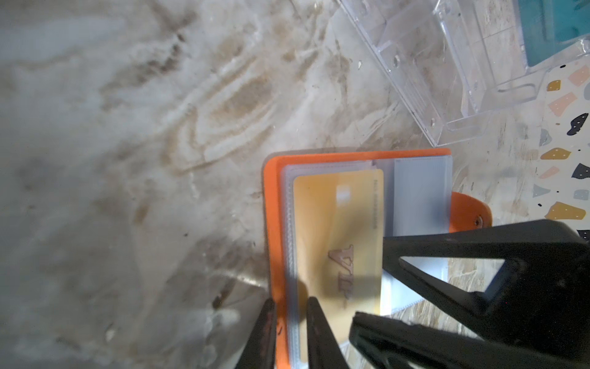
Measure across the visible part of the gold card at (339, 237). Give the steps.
True span ≈ 8.5 cm
Endpoints: (338, 172), (343, 342)
Apparent span = √((343 - 338)² + (342 - 172)²) = 170 px
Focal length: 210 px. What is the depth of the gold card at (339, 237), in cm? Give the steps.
Distance = focal length × true span / apparent span = 210 × 8.5 / 170 = 10.5 cm
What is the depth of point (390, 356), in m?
0.076
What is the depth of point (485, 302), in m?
0.109
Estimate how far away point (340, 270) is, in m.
0.104
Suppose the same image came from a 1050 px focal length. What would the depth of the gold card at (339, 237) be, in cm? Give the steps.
Distance = focal length × true span / apparent span = 1050 × 8.5 / 170 = 52.5 cm
